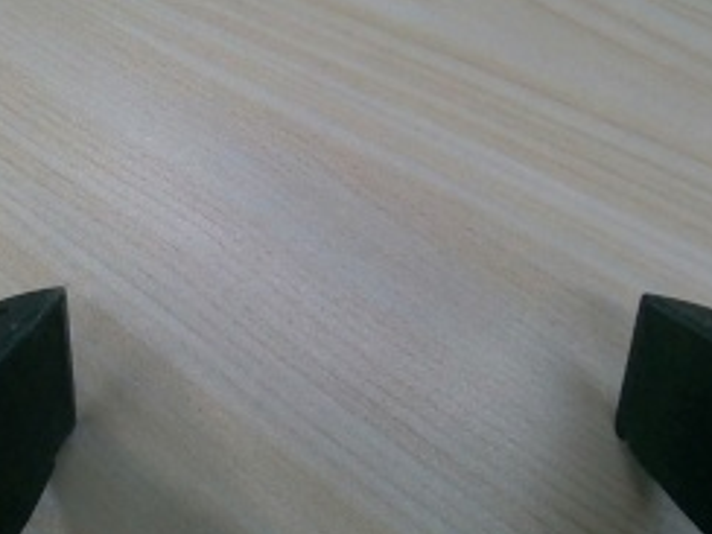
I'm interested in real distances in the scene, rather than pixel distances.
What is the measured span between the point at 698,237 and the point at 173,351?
98 mm

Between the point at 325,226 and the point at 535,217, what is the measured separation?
3.9cm

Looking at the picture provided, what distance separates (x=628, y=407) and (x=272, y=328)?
56 mm

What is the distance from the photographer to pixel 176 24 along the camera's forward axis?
0.140m

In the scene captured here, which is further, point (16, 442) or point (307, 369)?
point (307, 369)

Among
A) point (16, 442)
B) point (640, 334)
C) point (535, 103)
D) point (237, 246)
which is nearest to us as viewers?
point (16, 442)

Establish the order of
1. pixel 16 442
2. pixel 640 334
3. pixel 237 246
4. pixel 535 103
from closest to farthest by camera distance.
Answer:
pixel 16 442 → pixel 640 334 → pixel 237 246 → pixel 535 103

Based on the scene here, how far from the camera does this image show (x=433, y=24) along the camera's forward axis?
0.481 ft

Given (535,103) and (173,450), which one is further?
(535,103)

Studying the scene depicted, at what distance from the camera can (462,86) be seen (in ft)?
0.453

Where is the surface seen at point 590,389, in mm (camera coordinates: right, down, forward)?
(38, 20, 108)

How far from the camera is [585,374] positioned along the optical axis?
10.9cm

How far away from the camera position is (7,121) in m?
0.122

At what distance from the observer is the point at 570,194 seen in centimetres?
12.7

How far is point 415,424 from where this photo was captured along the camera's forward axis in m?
0.102

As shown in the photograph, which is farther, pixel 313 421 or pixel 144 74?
pixel 144 74

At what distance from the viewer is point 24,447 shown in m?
0.065

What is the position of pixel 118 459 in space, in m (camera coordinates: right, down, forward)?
(-0.036, 0.030, 0.094)

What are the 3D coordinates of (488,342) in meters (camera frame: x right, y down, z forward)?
(0.022, 0.013, 0.110)

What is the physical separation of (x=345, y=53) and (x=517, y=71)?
3.7cm

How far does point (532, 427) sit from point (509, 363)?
0.43 inches

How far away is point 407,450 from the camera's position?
0.326 ft

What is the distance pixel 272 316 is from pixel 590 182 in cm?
6.8
